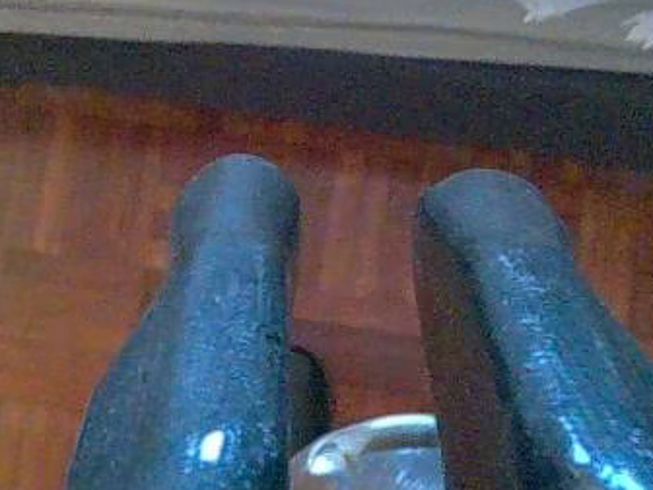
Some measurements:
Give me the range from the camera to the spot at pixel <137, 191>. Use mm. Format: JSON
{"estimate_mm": 678}

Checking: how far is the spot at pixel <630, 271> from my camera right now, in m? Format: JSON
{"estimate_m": 0.698}

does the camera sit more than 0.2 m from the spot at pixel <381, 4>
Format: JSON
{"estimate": true}

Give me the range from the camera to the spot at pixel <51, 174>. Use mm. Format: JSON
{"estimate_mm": 672}

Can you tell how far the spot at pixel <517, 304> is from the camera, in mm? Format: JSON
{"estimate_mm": 71}

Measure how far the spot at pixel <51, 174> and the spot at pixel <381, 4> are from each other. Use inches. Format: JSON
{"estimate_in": 15.7}

